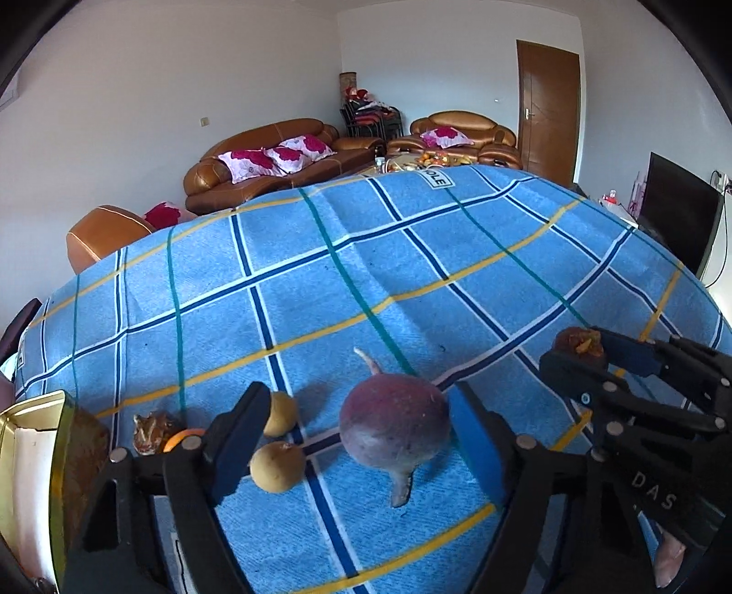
z offset pixel (x=223, y=317) from pixel (x=412, y=348) - 3.5 cm
more distant: pixel (x=377, y=155) or pixel (x=171, y=434) - Pixel (x=377, y=155)
pixel (x=551, y=419) depth from viewpoint - 13.1 cm
distance from pixel (x=377, y=155) to pixel (x=460, y=478) - 335.2 cm
distance pixel (x=412, y=348) to pixel (x=317, y=436) - 8.3 cm
